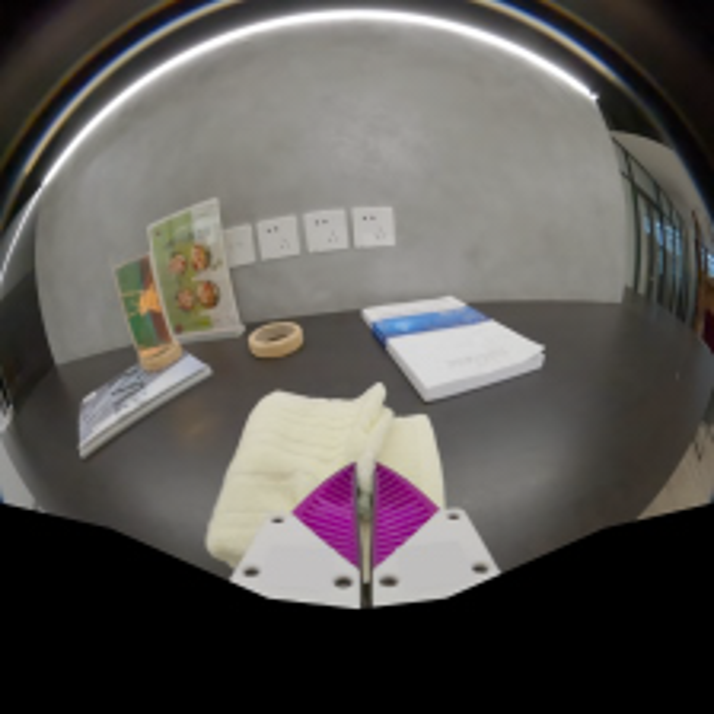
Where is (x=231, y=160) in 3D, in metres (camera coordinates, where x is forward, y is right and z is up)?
(0.456, -0.282, 0.436)

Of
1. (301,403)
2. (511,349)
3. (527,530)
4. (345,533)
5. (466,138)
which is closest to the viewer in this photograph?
(345,533)

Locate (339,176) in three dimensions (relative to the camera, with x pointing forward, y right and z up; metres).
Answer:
(0.502, -0.038, 0.379)

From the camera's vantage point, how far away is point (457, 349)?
1.325 ft

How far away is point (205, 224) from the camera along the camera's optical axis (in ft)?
1.552

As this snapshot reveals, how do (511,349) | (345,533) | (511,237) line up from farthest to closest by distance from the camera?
1. (511,237)
2. (511,349)
3. (345,533)

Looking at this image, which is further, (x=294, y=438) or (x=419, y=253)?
(x=419, y=253)

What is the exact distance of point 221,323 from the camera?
0.577 metres

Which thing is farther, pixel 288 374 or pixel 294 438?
pixel 288 374

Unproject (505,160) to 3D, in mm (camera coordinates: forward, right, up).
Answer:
(480, 363, 480)

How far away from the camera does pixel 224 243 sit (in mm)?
543

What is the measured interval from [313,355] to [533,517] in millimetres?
397

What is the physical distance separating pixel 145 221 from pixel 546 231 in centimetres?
105.6

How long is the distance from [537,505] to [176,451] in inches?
15.60

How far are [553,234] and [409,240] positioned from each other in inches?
16.84

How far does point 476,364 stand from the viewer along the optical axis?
361 mm

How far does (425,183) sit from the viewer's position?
51.4 cm

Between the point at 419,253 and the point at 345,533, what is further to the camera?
the point at 419,253

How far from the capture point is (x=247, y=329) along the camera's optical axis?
60.9 centimetres

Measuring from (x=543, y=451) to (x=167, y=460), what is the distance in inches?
16.90

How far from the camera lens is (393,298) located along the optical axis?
24.98 inches

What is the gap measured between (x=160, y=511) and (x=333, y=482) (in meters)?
0.228

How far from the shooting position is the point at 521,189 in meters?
0.514
